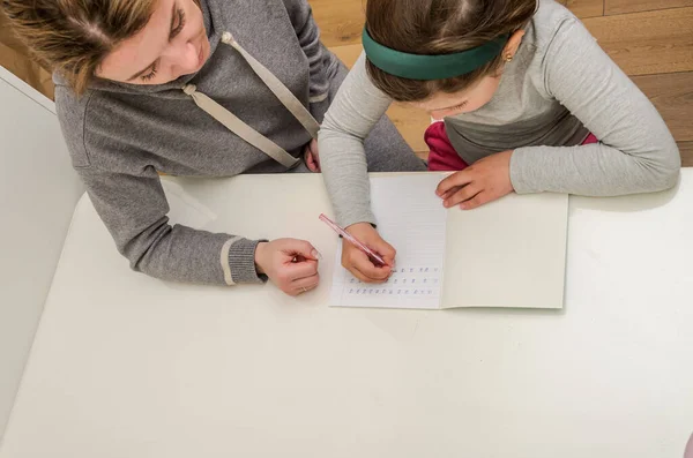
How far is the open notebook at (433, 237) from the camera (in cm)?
83.3
